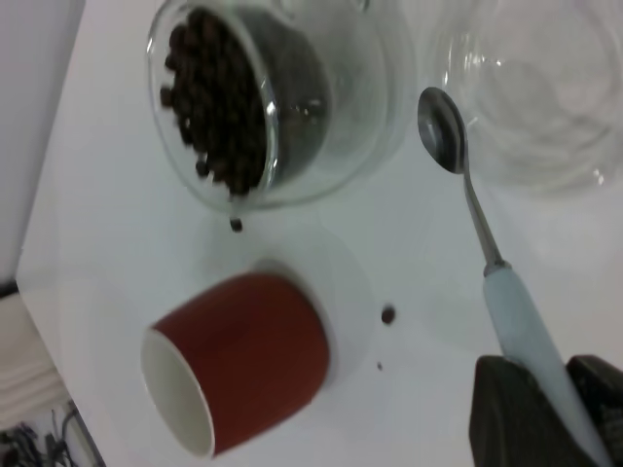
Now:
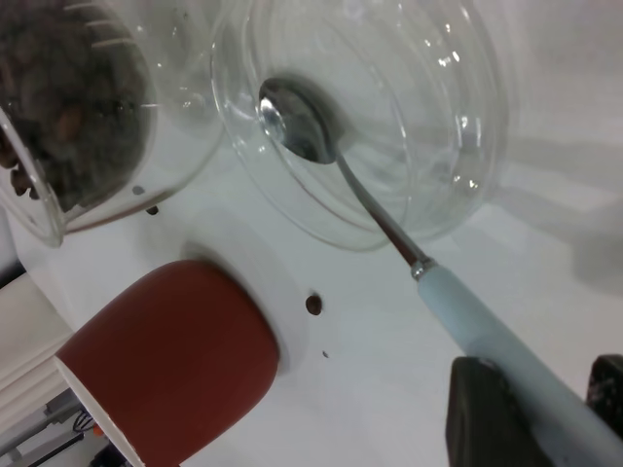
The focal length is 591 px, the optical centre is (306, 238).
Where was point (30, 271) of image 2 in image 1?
[23, 293]
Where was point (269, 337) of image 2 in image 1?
[325, 347]
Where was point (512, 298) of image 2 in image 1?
[580, 306]
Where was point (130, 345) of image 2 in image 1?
[223, 327]
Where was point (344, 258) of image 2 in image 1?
[431, 274]
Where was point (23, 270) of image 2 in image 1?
[16, 290]
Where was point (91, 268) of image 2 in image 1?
[122, 285]
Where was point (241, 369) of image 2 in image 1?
[303, 368]
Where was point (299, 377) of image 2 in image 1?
[340, 391]
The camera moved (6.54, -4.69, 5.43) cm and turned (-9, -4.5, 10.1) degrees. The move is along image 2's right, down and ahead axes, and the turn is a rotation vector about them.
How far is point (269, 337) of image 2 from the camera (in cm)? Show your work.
In image 1: (325, 347)
Lens distortion: small
Corrected for the turn = (325, 347) rotated by (9, 4.5, -10.1) degrees = (381, 245)
Parallax in x = 381 − 269 = 112 px
Pixels from centre = 381 − 306 = 75 px
Depth = (focal length × move right − pixels from centre × move ahead) ÷ parallax = (591 × 6.54 − 75 × 5.43) ÷ 112 = (3865.14 − 407.25) ÷ 112 = 3457.89 ÷ 112 = 30.9 cm
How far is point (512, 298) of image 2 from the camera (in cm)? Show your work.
In image 1: (580, 306)
Lens distortion: small
Corrected for the turn = (580, 306) rotated by (9, 4.5, -10.1) degrees = (639, 159)
Parallax in y = 159 − 298 = -139 px
Pixels from centre = 159 − 238 = -79 px
Depth = (focal length × move down − pixels from centre × move ahead) ÷ parallax = (591 × (-4.69) − (-79) × 5.43) ÷ (-139) = (-2771.79 − (-428.97)) ÷ (-139) = -2342.82 ÷ (-139) = 16.9 cm
